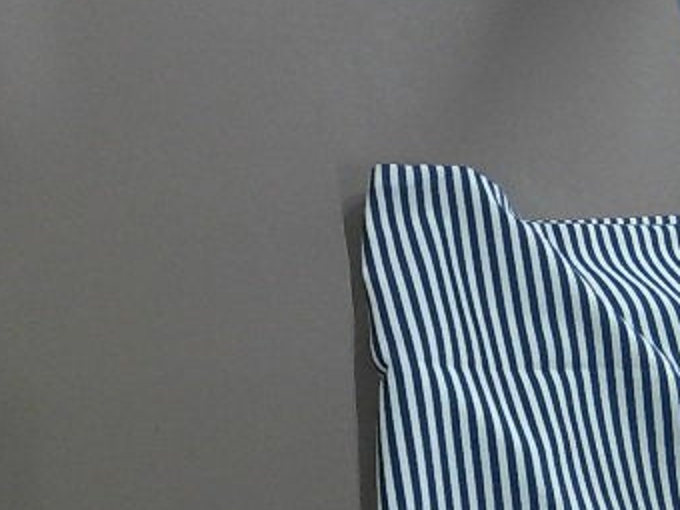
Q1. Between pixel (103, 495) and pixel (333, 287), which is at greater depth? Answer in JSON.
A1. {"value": "pixel (333, 287)"}

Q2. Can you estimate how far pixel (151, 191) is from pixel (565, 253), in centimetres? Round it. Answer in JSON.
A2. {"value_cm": 17}

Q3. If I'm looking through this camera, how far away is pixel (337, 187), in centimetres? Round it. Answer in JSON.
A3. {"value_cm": 39}

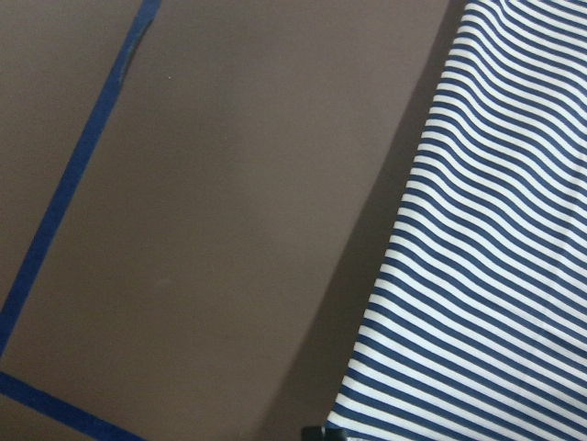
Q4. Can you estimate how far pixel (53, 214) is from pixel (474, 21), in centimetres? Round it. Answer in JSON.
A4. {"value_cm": 24}

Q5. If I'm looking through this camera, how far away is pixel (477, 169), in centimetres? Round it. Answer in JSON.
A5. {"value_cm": 21}

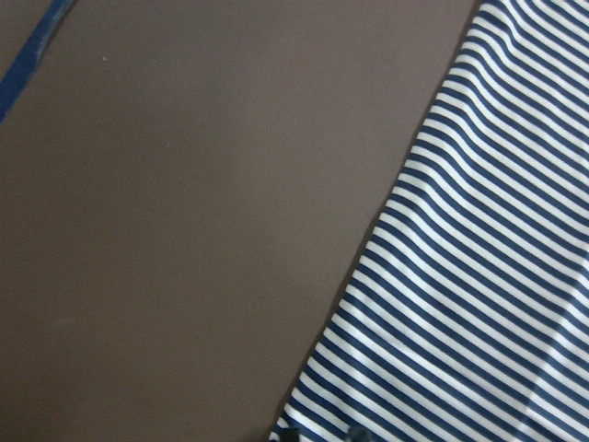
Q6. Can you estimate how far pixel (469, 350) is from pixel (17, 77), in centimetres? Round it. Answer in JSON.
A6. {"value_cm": 22}

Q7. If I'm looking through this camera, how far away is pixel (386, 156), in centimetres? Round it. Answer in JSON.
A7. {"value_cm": 18}

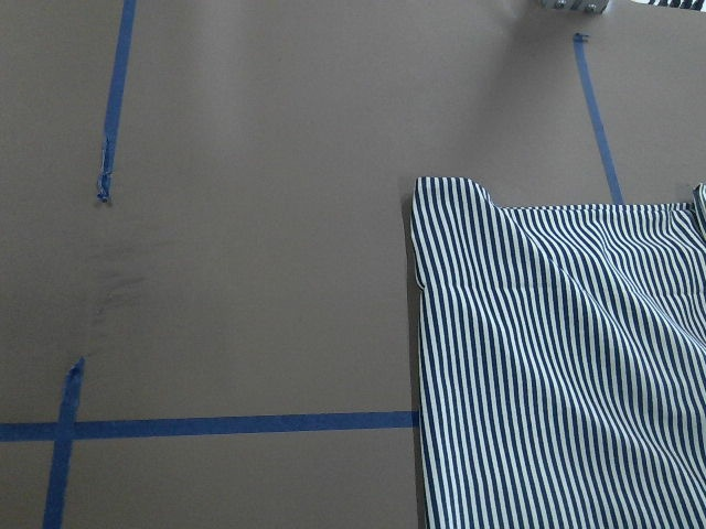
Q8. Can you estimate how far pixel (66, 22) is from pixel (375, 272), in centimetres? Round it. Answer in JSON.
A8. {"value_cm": 31}

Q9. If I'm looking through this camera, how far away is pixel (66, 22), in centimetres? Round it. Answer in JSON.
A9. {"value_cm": 40}

